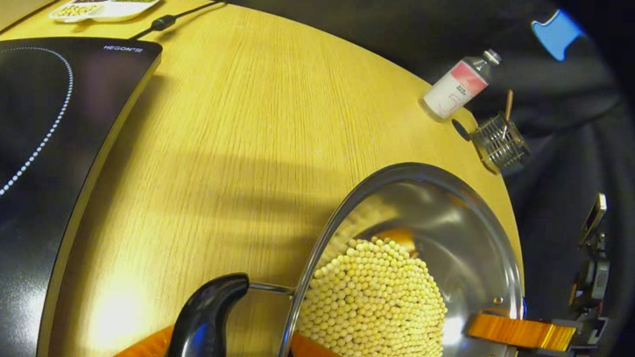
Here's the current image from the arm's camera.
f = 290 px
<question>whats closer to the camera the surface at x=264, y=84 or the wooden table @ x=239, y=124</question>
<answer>Pretty sure it's the wooden table @ x=239, y=124.</answer>
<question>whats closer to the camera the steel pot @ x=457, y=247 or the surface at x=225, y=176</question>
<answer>Pretty sure it's the surface at x=225, y=176.</answer>
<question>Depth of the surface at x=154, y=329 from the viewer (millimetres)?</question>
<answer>It's 119mm away.</answer>
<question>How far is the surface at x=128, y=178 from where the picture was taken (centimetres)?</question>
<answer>Estimated at 15.8cm.</answer>
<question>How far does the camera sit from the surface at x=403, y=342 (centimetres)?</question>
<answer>Maybe 18.5cm.</answer>
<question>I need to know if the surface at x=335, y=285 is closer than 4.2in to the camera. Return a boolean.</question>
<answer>False</answer>
